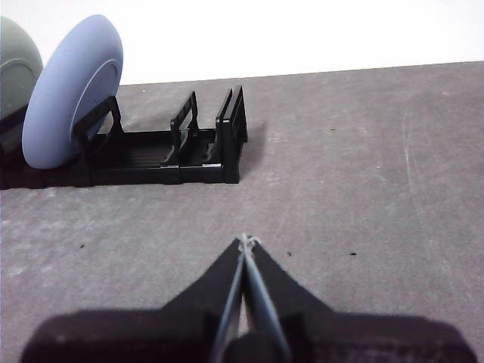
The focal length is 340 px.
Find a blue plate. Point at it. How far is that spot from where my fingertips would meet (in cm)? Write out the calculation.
Where the fingertips would meet: pixel (250, 262), depth ≈ 12.3 cm
Blue plate: pixel (81, 75), depth ≈ 35.2 cm
Ahead = object depth - fingertip depth = 35.2 - 12.3 = 22.9 cm
Right of the fingertips ≈ -17.2 cm
Down from the fingertips ≈ -13.8 cm
Total distance = sqrt(ahead^2 + right^2 + down^2) = sqrt(22.9^2 + (-17.2)^2 + (-13.8)^2) = 31.8 cm
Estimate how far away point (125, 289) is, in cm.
27.6
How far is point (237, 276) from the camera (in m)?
0.101
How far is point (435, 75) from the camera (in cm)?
63.4
